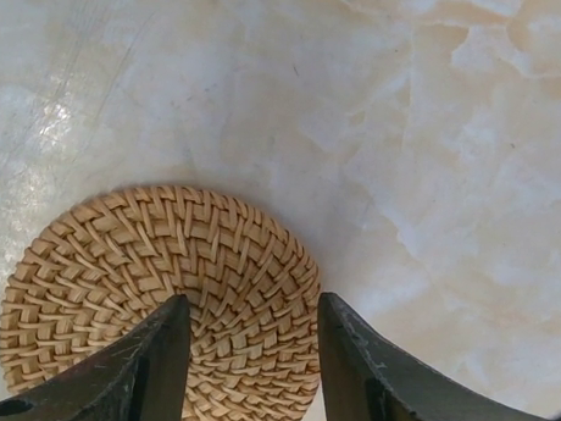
Q1. Distance between the woven coaster at pixel (117, 288) and point (345, 193) please
Report lengths in cm. Just the number.
A1. 7

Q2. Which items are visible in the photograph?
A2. A round woven mat, two dark gripper fingers and a pale marbled surface.

Q3. How far into the scene is the woven coaster at pixel (117, 288), counting from the camera? Report lengths in cm. Just the number.
A3. 15

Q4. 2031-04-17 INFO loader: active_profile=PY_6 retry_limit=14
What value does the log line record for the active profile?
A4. PY_6

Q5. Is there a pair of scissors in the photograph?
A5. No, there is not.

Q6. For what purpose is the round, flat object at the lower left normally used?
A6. Protecting a surface beneath cups or dishes.

